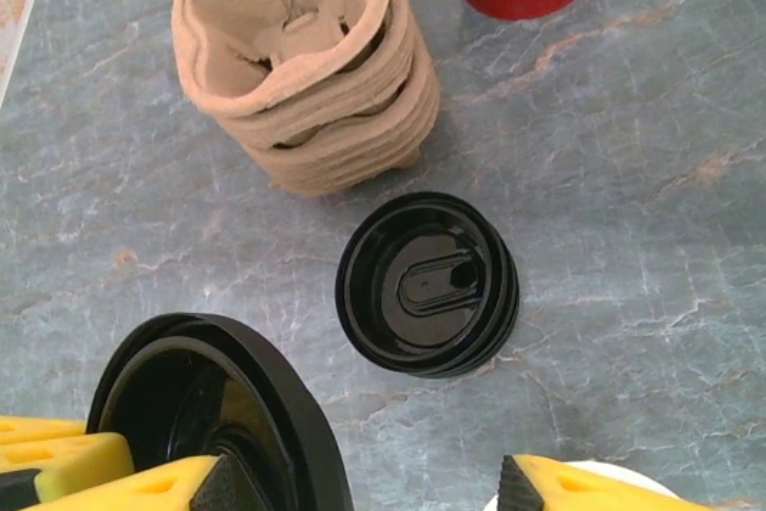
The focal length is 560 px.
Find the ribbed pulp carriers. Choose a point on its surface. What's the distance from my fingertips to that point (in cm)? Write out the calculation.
Where the fingertips would meet: at (365, 480), depth ≈ 9.3 cm
Ribbed pulp carriers: at (300, 59), depth ≈ 23.6 cm
Forward = object depth - fingertip depth = 23.6 - 9.3 = 14.3 cm
Right of the fingertips ≈ -2.7 cm
Down from the fingertips ≈ -12.4 cm
Total distance = sqrt(forward^2 + right^2 + down^2) = sqrt(14.3^2 + (-2.7)^2 + (-12.4)^2) = 19.1 cm
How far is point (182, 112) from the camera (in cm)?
42.0
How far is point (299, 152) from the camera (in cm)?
27.7
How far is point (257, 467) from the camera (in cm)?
15.3
